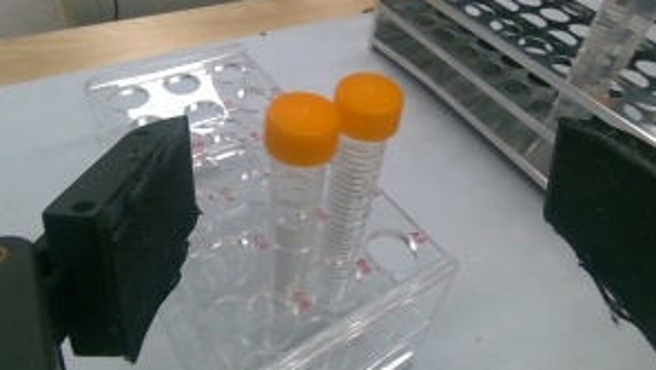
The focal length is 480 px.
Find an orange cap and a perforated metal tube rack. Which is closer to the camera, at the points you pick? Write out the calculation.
Orange cap: at (302, 118), depth ≈ 13.0 cm
Perforated metal tube rack: at (479, 29), depth ≈ 29.3 cm
Compare the depths: 13.0 < 29.3
Closer: orange cap
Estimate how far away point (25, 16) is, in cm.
178.8
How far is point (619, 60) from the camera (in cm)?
27.4
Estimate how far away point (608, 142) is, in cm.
8.2
